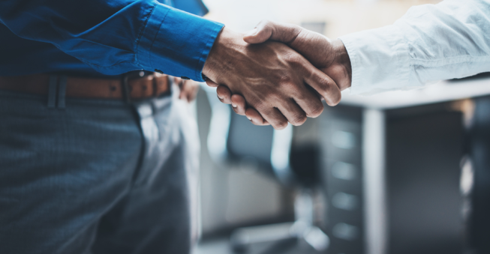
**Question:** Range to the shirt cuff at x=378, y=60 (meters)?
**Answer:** It's about 0.532m away.

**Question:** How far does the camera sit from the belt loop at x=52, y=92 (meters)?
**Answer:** I'd estimate 0.488m.

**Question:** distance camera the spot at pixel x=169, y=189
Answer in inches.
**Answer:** Approximately 24.6in.

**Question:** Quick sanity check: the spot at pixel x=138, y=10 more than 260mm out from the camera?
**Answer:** Yes.

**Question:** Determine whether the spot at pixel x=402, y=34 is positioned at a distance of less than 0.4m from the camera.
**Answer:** No.

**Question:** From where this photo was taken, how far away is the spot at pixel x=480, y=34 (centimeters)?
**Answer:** Roughly 53.2cm from the viewpoint.

